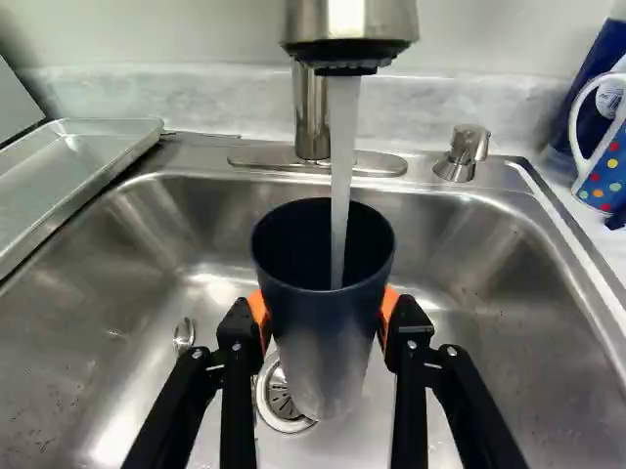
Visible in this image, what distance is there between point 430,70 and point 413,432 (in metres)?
0.406

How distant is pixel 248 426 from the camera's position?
0.087 metres

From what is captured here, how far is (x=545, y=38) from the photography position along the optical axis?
278mm

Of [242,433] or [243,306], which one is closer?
[242,433]

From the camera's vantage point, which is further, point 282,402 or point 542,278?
point 282,402

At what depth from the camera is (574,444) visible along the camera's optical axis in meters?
0.175

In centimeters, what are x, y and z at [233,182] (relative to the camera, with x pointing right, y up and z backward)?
(-12.4, 8.6, -32.0)

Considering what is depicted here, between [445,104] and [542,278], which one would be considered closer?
[542,278]

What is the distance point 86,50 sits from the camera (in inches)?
13.70

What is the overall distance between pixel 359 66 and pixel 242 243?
351 mm

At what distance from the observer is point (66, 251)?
0.823 ft

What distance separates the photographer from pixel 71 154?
367mm

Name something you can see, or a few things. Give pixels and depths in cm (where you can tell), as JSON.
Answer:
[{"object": "sink", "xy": [136, 230], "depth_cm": 32.9}, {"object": "water", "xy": [341, 166]}, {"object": "dark cup", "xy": [323, 336], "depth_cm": 10.7}]

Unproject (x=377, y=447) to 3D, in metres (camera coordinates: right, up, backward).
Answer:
(0.069, -0.260, -0.293)

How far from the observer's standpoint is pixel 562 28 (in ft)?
0.873

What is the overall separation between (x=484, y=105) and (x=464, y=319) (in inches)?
12.36

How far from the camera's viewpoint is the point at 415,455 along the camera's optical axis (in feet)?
0.255

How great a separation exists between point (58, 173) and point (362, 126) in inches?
18.20
